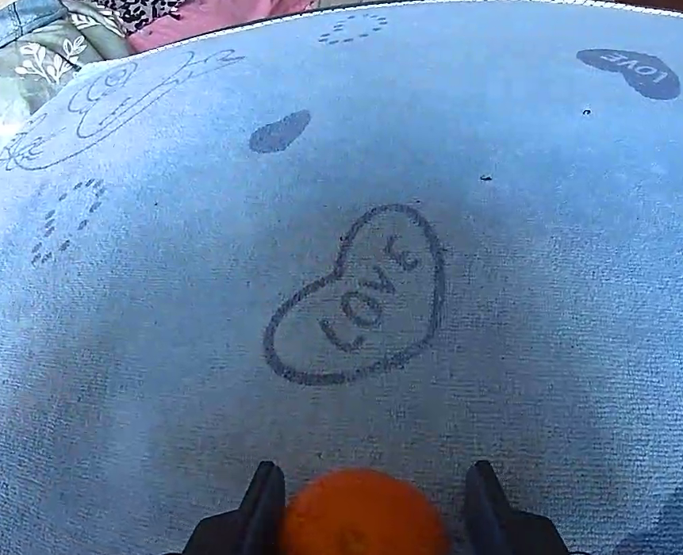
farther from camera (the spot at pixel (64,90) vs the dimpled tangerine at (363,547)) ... The spot at pixel (64,90).
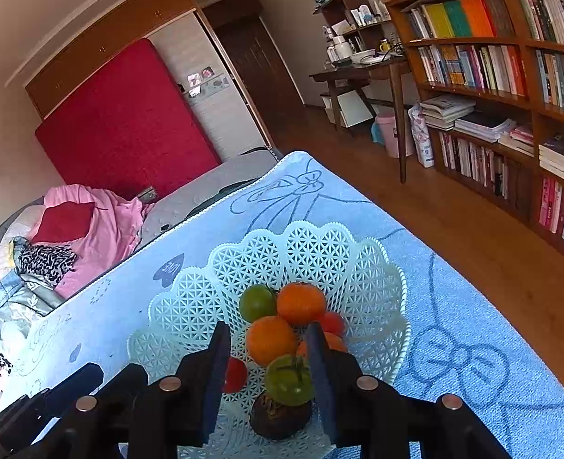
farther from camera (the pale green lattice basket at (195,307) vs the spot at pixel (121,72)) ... The spot at pixel (121,72).
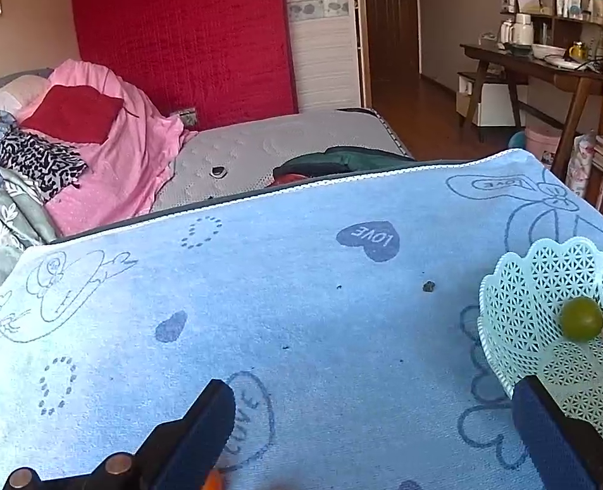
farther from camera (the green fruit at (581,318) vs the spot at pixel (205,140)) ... The spot at pixel (205,140).
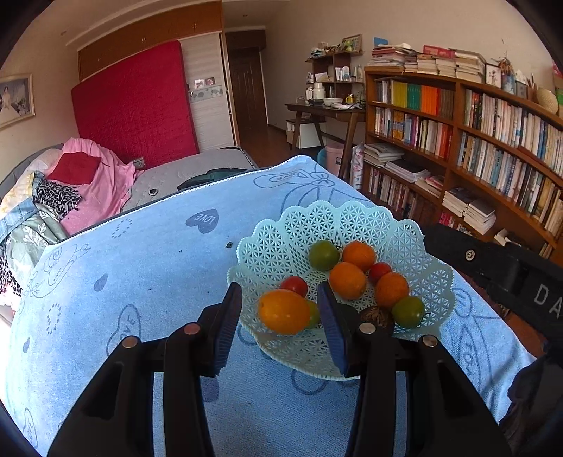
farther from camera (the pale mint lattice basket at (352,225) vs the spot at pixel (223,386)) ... The pale mint lattice basket at (352,225).
